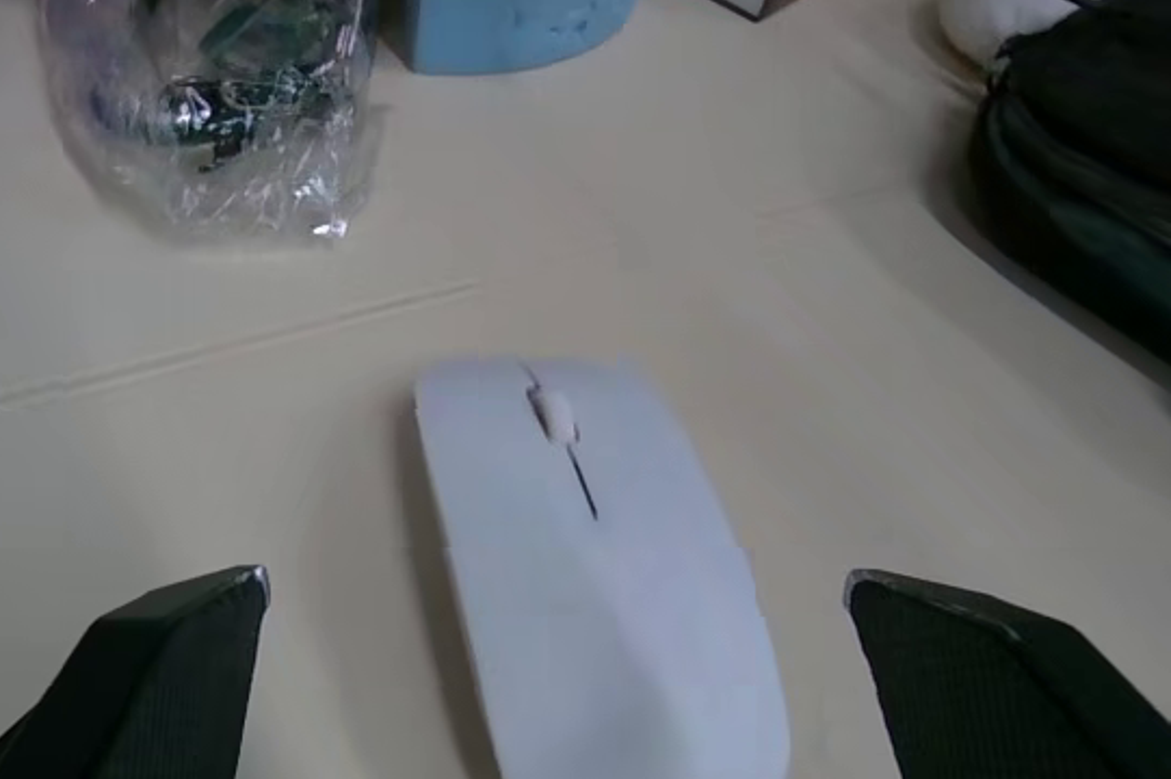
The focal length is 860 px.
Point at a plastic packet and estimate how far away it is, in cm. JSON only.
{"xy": [215, 107], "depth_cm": 24.1}
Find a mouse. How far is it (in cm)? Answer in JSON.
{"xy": [615, 626], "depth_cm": 16.6}
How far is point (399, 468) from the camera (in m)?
0.19
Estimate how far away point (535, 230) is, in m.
0.26
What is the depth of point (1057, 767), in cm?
6.7
